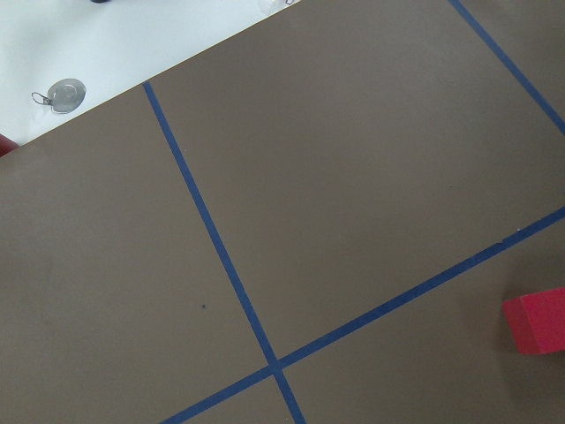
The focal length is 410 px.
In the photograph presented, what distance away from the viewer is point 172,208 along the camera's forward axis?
0.491m

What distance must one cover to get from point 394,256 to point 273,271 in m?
0.132

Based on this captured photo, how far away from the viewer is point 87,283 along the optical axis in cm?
47.8

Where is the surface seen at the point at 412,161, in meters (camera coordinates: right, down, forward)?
(0.149, -0.060, 0.468)

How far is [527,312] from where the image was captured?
1.188 ft

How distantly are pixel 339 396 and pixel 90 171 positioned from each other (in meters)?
0.398

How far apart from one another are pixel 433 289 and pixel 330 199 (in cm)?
14.5

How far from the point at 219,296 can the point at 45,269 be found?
0.219 metres

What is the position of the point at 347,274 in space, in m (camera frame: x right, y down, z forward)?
(0.070, 0.065, 0.442)

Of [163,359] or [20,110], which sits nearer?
[163,359]

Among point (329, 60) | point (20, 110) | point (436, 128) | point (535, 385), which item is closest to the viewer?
point (535, 385)

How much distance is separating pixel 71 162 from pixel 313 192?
316 mm

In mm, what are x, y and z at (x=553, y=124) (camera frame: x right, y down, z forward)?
(304, -100, 459)

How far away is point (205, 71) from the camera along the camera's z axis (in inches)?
21.33

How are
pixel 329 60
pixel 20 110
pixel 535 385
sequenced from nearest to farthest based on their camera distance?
pixel 535 385 → pixel 329 60 → pixel 20 110

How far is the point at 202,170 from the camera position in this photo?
50.0 centimetres

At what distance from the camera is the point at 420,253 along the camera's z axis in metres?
0.438

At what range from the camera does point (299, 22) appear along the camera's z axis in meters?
0.544

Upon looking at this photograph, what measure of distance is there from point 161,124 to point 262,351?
30.7 cm

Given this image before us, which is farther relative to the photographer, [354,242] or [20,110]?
[20,110]

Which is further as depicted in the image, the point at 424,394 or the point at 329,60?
the point at 329,60

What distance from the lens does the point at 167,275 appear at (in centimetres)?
46.8

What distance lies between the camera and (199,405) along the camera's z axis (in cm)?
42.3
